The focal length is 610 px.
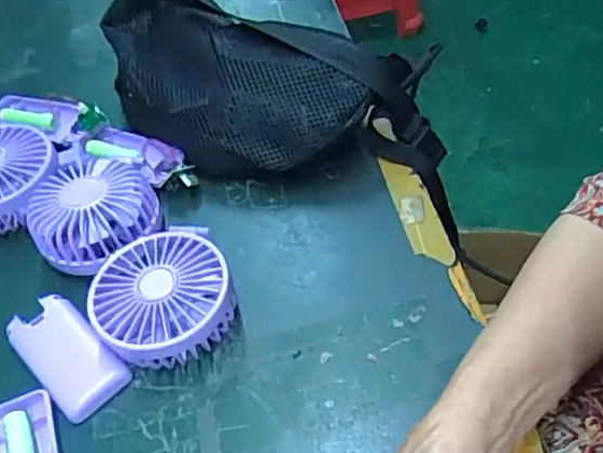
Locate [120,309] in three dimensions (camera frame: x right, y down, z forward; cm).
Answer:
(-11.1, 5.1, 39.7)

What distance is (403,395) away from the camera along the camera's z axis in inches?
14.74

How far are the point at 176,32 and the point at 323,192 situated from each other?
199 millimetres

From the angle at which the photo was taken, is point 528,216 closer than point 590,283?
No

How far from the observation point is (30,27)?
68.8 centimetres

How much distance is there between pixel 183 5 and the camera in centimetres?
54.8

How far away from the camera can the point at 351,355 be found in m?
0.398

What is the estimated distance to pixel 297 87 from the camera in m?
0.470

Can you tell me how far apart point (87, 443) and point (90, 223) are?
14.7 cm

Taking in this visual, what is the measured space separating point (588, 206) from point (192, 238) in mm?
260

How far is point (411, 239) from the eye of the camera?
45.0 cm

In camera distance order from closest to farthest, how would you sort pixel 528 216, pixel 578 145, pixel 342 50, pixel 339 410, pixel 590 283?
1. pixel 590 283
2. pixel 339 410
3. pixel 342 50
4. pixel 528 216
5. pixel 578 145

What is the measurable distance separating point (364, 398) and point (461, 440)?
0.357 feet

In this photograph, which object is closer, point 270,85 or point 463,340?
point 463,340

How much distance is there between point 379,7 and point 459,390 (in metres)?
1.720

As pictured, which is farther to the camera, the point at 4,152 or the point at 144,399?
the point at 4,152

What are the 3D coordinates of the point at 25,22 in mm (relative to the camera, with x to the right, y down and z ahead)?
(-289, -216, 695)

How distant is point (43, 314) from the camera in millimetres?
433

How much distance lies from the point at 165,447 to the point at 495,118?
151.6 centimetres

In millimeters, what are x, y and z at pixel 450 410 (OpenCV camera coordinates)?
(73, 89, 288)

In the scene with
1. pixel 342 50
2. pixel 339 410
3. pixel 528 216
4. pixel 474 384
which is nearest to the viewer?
pixel 474 384

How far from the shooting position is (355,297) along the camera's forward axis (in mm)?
427

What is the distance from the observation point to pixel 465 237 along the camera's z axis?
3.059 ft
